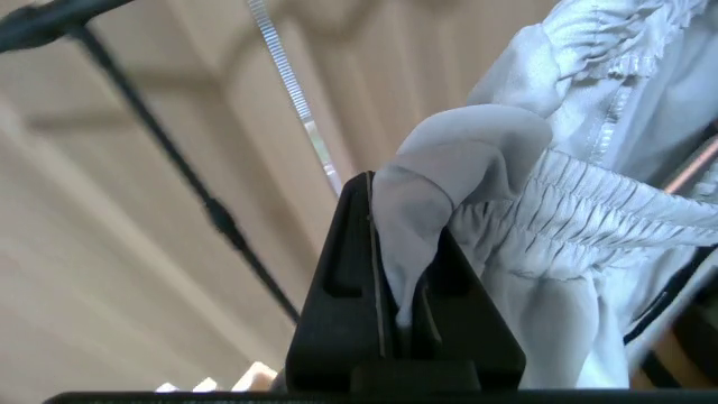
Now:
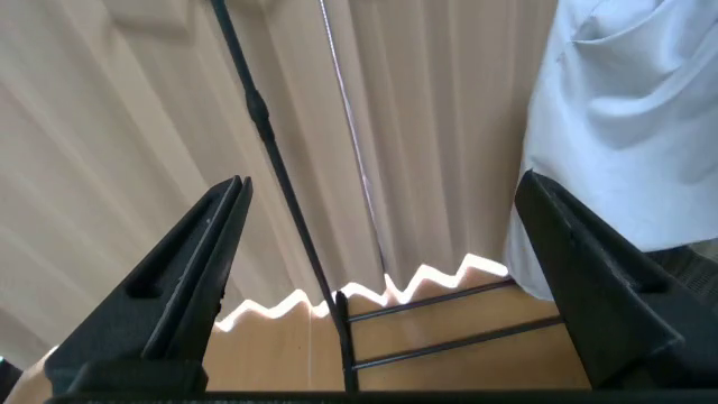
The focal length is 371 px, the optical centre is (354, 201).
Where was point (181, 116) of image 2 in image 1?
[144, 208]
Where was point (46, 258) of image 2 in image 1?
[31, 351]
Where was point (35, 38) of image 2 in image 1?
out of view
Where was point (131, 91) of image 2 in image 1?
[84, 189]
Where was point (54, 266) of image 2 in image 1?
[42, 356]
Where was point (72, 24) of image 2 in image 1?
out of view
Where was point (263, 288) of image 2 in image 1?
[268, 351]
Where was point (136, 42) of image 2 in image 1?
[76, 141]
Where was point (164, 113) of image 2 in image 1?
[124, 209]
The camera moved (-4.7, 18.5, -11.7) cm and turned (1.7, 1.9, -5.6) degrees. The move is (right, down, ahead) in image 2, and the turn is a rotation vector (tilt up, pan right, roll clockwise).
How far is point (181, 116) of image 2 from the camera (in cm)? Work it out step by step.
In image 1: (144, 208)
Lens distortion: small
Without the rotation = (144, 208) rotated by (-1.7, -1.9, 5.6) degrees = (127, 198)
Disparity in y = 198 - 116 = 82 px
Pixels from centre = 198 - 201 = -3 px
Depth = (focal length × move down - pixels from centre × move ahead) / disparity = (371 × 18.5 - (-3) × (-11.7)) / 82 = (6863.5 - 35.1) / 82 = 6828.4 / 82 = 83.3 cm
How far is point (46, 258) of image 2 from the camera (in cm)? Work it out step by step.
In image 1: (31, 351)
Lens distortion: small
Without the rotation = (31, 351) rotated by (-1.7, -1.9, 5.6) degrees = (-10, 334)
Disparity in y = 334 - 258 = 76 px
Pixels from centre = 334 - 201 = 133 px
Depth = (focal length × move down - pixels from centre × move ahead) / disparity = (371 × 18.5 - 133 × (-11.7)) / 76 = (6863.5 - (-1556.1)) / 76 = 8419.6 / 76 = 110.8 cm
